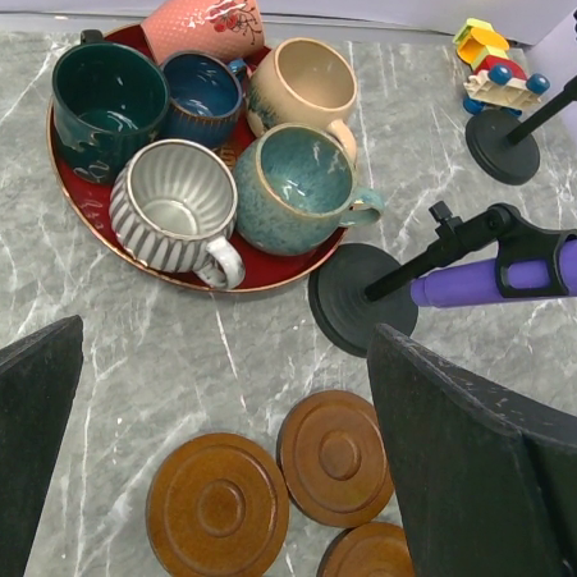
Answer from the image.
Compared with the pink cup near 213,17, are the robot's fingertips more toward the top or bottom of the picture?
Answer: Bottom.
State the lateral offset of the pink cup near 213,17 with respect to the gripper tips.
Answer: 3 cm left.
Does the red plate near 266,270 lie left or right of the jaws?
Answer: Right.
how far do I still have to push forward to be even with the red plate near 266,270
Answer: 21 cm.
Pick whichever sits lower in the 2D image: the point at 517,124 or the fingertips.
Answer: The fingertips.
